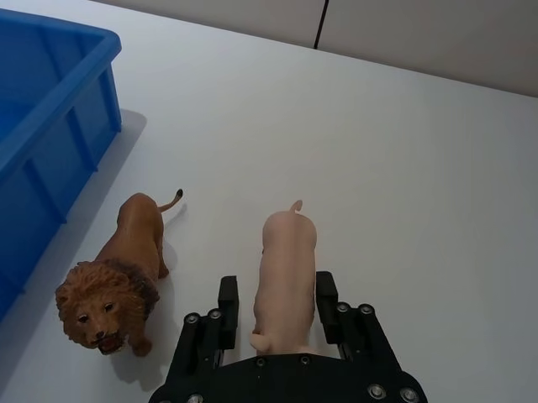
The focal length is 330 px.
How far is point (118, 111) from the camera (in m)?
0.252
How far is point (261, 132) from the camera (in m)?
0.299
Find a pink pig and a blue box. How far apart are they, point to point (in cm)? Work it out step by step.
Pink pig: at (284, 297), depth ≈ 15.6 cm
Blue box: at (60, 121), depth ≈ 18.0 cm
Gap across the image ≈ 15.1 cm
Depth gap = 18.0 - 15.6 = 2.4 cm
Total distance = √(gap across the image² + depth gap²) = √(15.1² + 2.4²) = 15.3 cm
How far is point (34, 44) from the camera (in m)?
0.230
